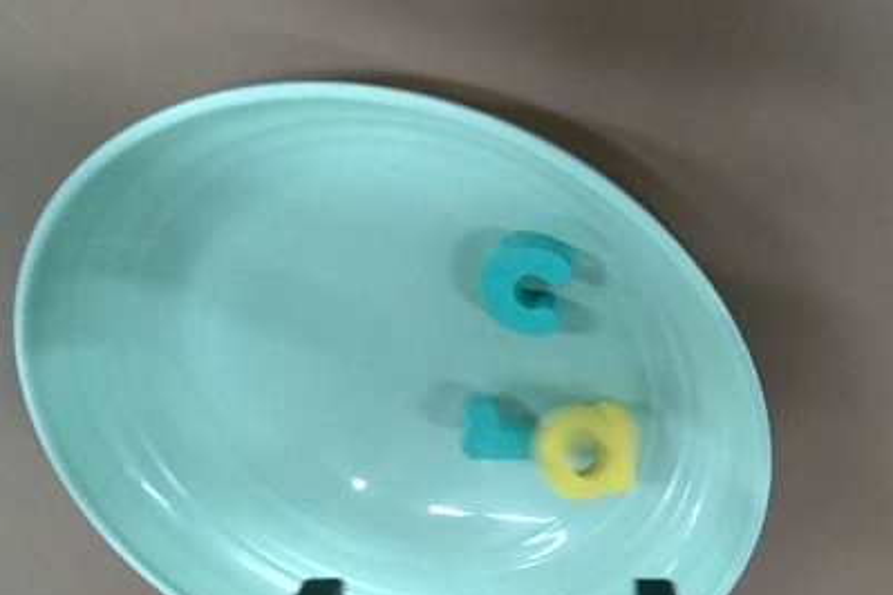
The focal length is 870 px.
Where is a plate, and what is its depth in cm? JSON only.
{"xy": [258, 334], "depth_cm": 24.0}
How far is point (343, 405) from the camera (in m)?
0.25
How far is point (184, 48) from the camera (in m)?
0.20
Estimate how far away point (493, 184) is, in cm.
20.3
